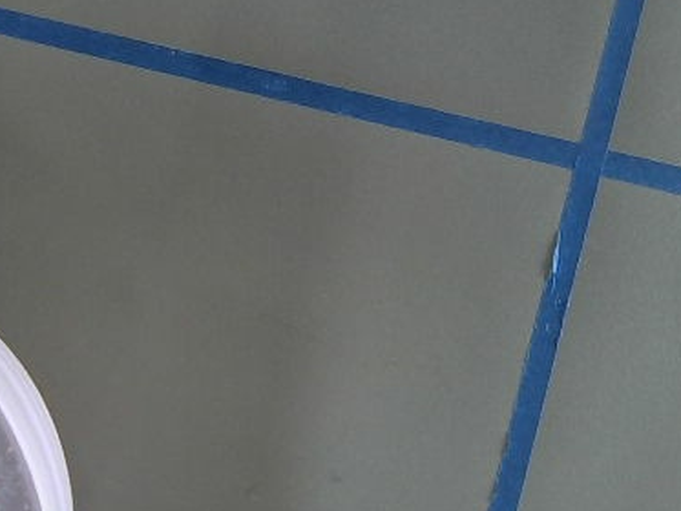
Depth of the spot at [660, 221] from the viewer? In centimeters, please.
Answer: The camera is 31.9 centimeters from the spot at [660, 221].
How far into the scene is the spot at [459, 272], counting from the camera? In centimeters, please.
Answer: About 32.2 centimeters.
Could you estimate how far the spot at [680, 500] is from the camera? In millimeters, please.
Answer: About 329 millimeters from the camera.
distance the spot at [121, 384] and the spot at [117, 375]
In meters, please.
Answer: approx 0.004 meters
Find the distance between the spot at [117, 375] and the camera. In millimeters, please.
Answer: It's about 326 millimeters away.
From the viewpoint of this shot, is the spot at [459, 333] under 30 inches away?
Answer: yep
